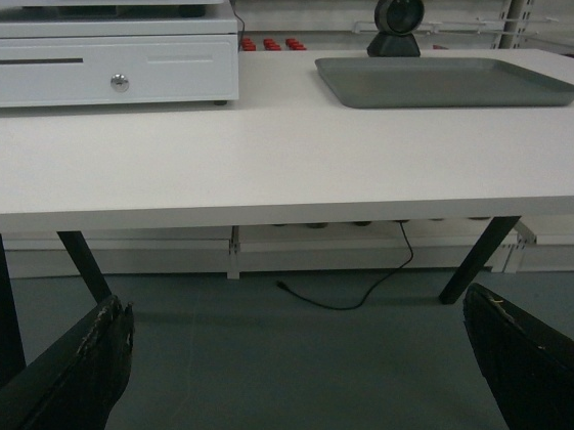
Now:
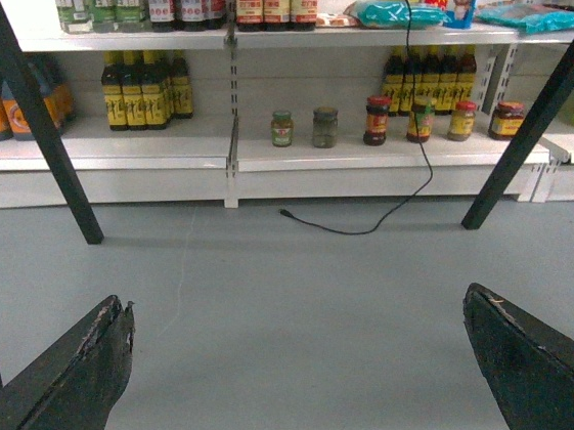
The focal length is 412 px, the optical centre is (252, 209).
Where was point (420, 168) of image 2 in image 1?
[401, 249]
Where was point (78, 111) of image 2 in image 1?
hidden
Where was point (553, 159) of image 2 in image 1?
[521, 238]
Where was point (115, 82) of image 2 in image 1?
hidden
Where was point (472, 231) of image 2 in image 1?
[448, 306]
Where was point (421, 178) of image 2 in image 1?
[404, 256]
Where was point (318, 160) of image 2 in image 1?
[311, 241]
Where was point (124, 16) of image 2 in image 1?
hidden
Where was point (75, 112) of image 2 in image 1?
hidden
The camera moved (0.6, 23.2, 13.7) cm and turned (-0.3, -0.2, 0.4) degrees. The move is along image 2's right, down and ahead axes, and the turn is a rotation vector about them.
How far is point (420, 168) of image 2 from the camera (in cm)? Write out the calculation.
Same point in image 1: (401, 249)
Lens distortion: small
Without the rotation = (401, 249) rotated by (0.3, 0.2, -0.4) degrees = (403, 246)
Disparity in y = 246 - 168 = 78 px
Pixels from centre = 246 - 209 = 37 px
Depth = (focal length × move down - pixels from centre × move ahead) / disparity = (412 × 23.2 - 37 × 13.7) / 78 = (9558.4 - 506.9) / 78 = 9051.5 / 78 = 116.0 cm
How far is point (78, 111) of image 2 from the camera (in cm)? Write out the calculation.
Same point in image 1: hidden, so can't triangulate
Depth by eye ≈ 147.8 cm
